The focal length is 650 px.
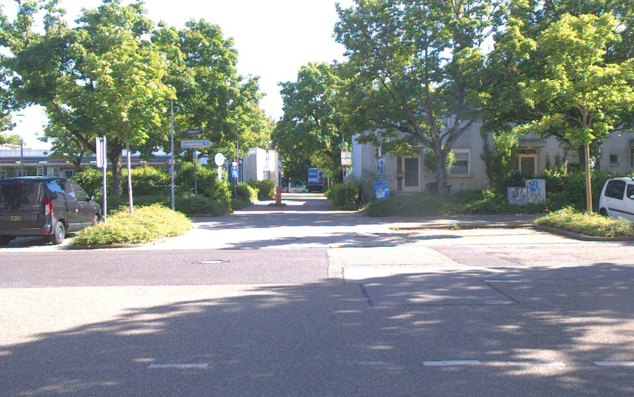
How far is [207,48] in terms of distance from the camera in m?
27.1

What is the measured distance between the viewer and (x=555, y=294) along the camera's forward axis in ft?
28.2

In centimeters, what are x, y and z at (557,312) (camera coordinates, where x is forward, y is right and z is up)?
(759, 284, -128)

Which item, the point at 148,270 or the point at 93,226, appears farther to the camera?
the point at 93,226

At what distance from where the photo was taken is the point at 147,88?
708 inches

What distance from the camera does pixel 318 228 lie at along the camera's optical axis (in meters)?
21.2

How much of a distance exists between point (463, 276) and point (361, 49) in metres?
17.3

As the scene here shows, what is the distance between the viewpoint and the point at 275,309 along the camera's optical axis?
7854mm

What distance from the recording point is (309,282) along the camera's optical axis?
10.0 metres

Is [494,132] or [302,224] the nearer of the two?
[302,224]

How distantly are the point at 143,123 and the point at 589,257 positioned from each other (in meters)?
12.4

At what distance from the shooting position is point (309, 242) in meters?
17.4

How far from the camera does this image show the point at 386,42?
85.2ft

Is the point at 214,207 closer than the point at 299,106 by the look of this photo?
Yes

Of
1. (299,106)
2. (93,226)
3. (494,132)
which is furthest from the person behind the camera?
(299,106)

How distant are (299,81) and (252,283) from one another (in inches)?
2090

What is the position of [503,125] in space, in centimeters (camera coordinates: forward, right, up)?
(3382, 983, 368)

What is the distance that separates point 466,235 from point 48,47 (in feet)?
51.9

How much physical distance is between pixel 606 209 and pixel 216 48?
1597cm

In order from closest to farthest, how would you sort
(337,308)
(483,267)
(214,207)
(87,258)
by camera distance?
(337,308)
(483,267)
(87,258)
(214,207)

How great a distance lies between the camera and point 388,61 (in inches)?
1115

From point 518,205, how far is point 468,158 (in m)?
11.1

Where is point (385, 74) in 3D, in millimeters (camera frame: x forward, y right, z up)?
(27909, 2945, 5128)
